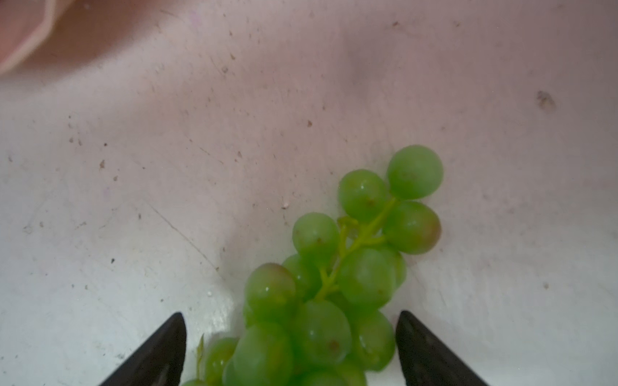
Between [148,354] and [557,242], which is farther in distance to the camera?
[557,242]

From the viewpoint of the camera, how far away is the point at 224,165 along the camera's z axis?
109 millimetres

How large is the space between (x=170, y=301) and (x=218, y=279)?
2.8 cm

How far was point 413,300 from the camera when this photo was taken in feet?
0.366

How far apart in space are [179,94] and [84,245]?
0.283 ft

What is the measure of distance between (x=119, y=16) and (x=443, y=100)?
5.79 inches

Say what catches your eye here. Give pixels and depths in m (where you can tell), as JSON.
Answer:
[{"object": "grapes", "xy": [330, 301]}, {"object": "table", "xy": [292, 82], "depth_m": 0.105}]

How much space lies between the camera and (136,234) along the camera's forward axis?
11.3cm

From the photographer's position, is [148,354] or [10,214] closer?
[148,354]

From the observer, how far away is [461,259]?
10.9cm

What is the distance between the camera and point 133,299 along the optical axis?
0.116m

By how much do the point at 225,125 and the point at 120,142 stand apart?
0.171 ft

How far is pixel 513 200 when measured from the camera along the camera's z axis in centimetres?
10.7

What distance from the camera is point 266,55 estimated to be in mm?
104

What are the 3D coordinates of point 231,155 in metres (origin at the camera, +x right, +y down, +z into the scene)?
(-0.036, -0.016, 0.108)

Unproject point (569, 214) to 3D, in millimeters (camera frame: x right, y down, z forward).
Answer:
(102, 7, 106)

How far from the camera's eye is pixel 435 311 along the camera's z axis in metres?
0.112
